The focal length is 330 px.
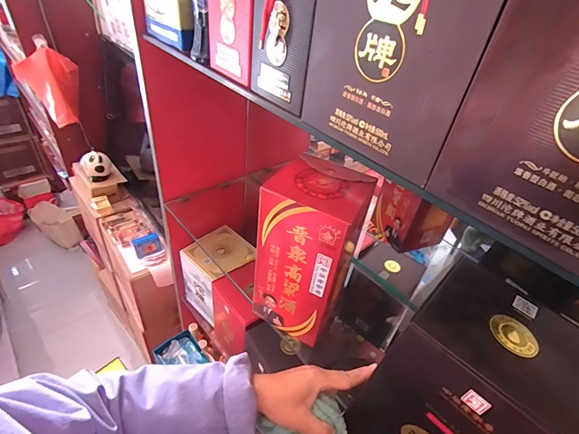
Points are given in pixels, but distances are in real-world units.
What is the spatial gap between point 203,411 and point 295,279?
200mm

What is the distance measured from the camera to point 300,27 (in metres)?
0.31

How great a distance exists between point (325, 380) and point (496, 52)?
364 millimetres

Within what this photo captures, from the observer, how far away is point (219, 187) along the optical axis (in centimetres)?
88.5

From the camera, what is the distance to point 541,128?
0.634 feet

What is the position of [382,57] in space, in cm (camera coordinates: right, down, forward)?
(7.1, -12.3, 25.3)

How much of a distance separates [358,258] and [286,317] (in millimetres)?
422

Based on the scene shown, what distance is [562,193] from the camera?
196 mm

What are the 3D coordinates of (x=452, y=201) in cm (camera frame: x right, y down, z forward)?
(12.4, -1.2, 25.2)

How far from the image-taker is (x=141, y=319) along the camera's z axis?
1.32 meters

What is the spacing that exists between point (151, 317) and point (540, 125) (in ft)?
4.68

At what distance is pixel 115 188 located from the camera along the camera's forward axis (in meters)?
1.42

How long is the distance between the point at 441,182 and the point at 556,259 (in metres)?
0.09

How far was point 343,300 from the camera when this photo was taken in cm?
102.7

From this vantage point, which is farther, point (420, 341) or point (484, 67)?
point (420, 341)

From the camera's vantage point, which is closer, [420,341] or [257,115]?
[420,341]

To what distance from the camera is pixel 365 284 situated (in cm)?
95.6

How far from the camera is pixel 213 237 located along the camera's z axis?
3.132 ft

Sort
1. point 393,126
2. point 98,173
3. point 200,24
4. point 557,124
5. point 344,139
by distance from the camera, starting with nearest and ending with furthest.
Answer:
point 557,124 → point 393,126 → point 344,139 → point 200,24 → point 98,173

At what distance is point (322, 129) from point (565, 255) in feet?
0.71

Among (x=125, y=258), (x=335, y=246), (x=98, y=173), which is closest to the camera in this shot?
(x=335, y=246)

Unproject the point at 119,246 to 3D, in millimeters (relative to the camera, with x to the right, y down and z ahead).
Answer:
(-632, 110, 1225)
